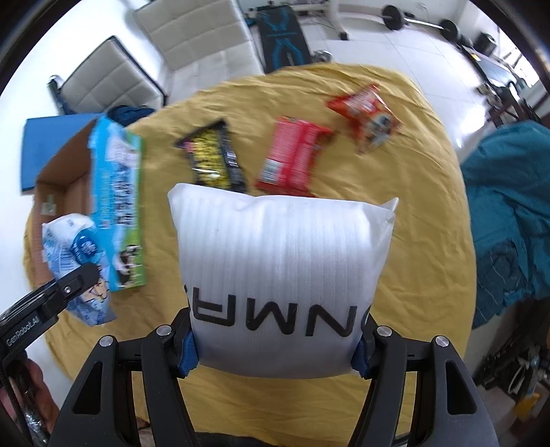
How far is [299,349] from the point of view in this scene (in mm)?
74

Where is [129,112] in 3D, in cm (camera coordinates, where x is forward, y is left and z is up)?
(64.3, 61.3, 51.8)

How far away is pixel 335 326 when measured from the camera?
0.236 feet

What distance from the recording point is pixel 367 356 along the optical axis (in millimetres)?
66

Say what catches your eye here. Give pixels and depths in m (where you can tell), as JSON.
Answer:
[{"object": "white puffy bag", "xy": [285, 275], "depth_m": 0.073}, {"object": "blue mat", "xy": [51, 144]}, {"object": "red packet", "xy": [292, 154], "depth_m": 0.235}, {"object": "teal cloth", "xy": [508, 224]}, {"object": "yellow cloth", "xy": [395, 275], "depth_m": 0.222}, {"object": "orange-red packet", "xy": [366, 113], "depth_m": 0.200}]

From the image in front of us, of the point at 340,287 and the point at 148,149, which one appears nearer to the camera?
the point at 340,287

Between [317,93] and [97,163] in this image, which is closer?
[97,163]

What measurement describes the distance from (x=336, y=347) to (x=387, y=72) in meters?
0.404

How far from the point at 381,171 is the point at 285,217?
213 millimetres

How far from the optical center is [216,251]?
7.7 centimetres

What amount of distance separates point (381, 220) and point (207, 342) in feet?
0.295

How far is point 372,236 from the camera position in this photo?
79mm

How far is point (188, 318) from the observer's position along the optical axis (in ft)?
0.278

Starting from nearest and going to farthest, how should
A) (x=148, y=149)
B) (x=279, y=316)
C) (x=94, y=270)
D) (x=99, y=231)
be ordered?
(x=279, y=316) → (x=94, y=270) → (x=99, y=231) → (x=148, y=149)

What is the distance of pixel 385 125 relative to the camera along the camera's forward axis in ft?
0.687

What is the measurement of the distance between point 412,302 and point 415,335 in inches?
1.94

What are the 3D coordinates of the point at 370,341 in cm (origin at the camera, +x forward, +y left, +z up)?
(7.2, -4.0, -4.4)

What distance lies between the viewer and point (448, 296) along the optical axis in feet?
0.664
